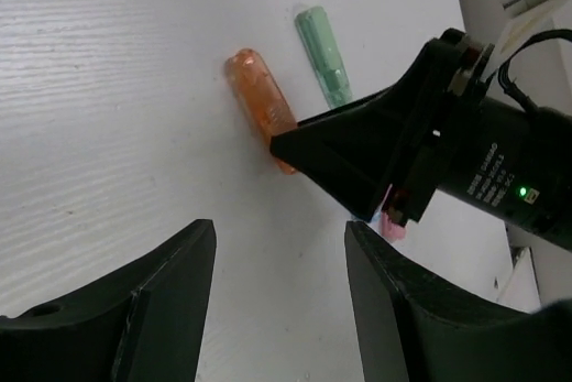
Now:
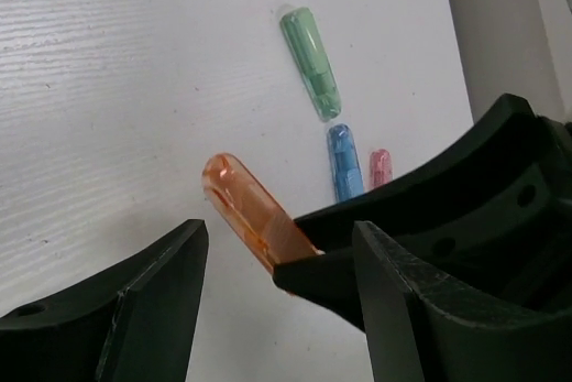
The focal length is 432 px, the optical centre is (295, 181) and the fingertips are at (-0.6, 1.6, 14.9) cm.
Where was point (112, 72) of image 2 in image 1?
[137, 58]
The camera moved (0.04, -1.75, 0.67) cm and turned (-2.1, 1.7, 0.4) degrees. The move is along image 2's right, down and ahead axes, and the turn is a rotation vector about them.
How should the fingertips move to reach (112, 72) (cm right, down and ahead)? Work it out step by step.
In image 1: (137, 58)
Lens distortion: small
Corrected for the turn = (137, 58) rotated by (2.1, -1.7, -0.4) degrees = (119, 40)
Disparity in y = 40 − 72 = -32 px
Pixels from centre = 40 − 181 = -141 px
Depth = (focal length × move down − pixels from centre × move ahead) ÷ disparity = (432 × (-1.75) − (-141) × 0.67) ÷ (-32) = (-756 − (-94.47)) ÷ (-32) = -661.53 ÷ (-32) = 20.7 cm
Right of the camera = (x − centre x) × depth ÷ focal length = (112 − 295) × 20.7 ÷ 432 = -8.8 cm
Down from the camera = (y − centre y) × depth ÷ focal length = (72 − 181) × 20.7 ÷ 432 = -5.2 cm
Offset = (right, down, depth) − fingertips = (-8.8, -5.2, 20.7) − (-0.6, 1.6, 14.9) = (-8.2, -6.8, 5.8) cm
Would the fingertips close on that exact spot? no
